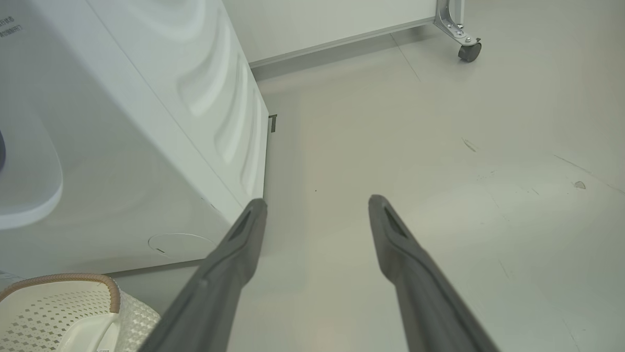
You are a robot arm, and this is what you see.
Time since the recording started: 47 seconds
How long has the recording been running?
47 seconds

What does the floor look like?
It is a smooth, pale grey floor with a few scuffs and marks.

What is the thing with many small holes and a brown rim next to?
The large white appliance

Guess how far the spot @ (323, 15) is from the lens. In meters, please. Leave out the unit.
0.756

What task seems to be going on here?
It may be a laundry task, but the gripper is open and holding nothing, so the exact task isn't clear.

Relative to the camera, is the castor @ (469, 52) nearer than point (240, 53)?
no

